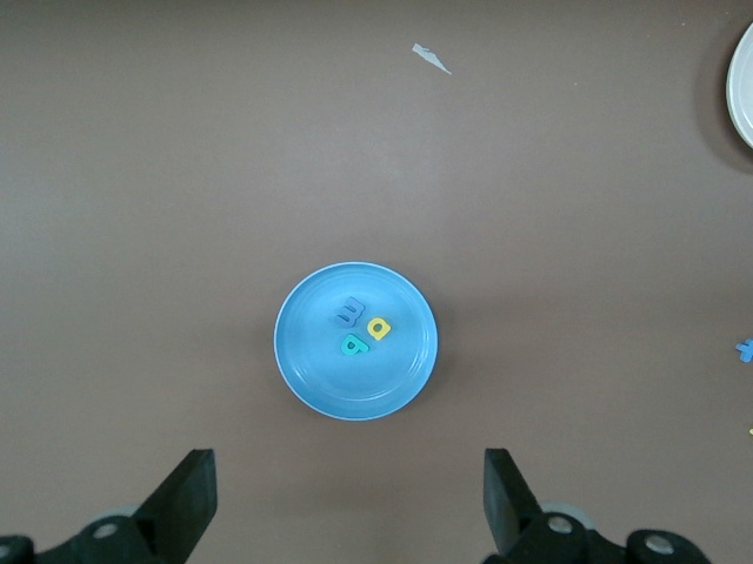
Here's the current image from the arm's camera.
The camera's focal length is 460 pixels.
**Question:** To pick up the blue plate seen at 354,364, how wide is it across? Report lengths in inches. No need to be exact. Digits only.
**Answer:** 8

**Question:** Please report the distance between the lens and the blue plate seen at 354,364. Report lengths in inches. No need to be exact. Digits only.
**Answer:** 23

